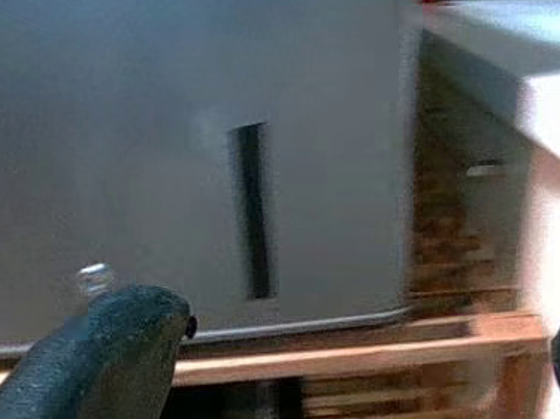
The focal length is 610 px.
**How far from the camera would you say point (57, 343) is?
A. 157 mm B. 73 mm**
B

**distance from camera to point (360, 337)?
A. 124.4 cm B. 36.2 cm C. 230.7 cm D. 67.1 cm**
B

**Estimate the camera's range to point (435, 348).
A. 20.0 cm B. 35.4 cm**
B

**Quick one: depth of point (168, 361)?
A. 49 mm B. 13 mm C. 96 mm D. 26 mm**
C

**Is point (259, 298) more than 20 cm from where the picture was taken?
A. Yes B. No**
A

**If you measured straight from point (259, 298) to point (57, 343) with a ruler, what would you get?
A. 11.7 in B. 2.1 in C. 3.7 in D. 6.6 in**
A

